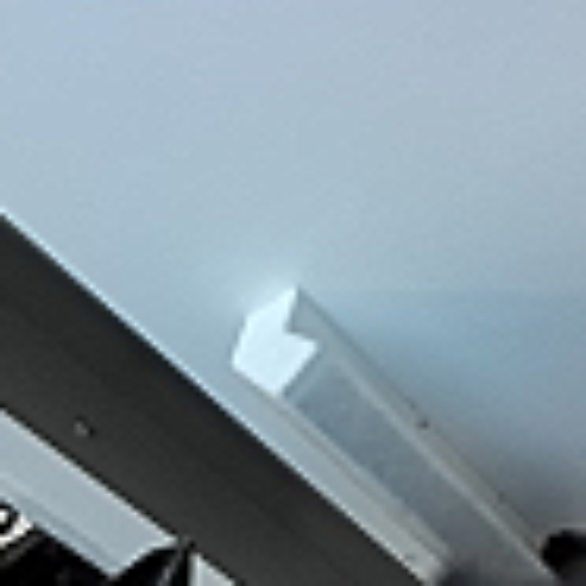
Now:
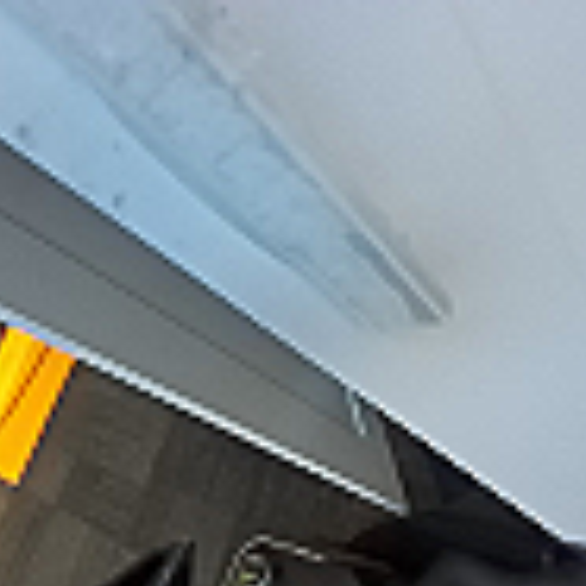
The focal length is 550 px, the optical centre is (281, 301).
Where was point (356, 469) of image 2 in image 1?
out of view
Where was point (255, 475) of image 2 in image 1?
out of view
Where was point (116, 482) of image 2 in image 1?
out of view
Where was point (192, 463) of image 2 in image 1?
out of view
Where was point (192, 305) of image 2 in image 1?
out of view
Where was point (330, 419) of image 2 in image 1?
out of view
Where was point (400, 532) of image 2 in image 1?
out of view
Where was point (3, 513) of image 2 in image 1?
out of view
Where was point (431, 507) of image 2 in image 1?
out of view
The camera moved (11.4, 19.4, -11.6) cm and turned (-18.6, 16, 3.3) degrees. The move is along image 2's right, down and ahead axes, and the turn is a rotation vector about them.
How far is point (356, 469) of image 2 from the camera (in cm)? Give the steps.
Match in image 1: out of view, so can't triangulate
Estimated depth ≈ 88.8 cm
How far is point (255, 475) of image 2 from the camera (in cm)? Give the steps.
Match in image 1: out of view, so can't triangulate
Estimated depth ≈ 128.4 cm
